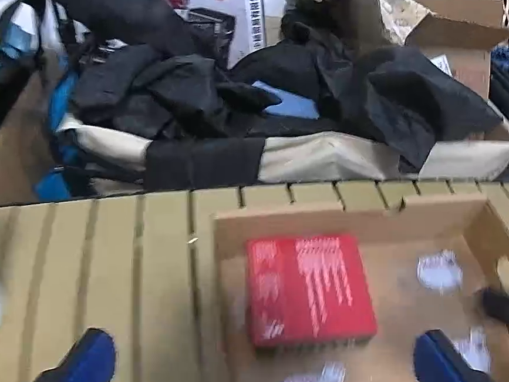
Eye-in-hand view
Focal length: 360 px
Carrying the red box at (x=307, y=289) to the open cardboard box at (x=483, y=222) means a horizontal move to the right in the frame.
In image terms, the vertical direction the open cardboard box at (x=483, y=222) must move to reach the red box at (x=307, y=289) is down.
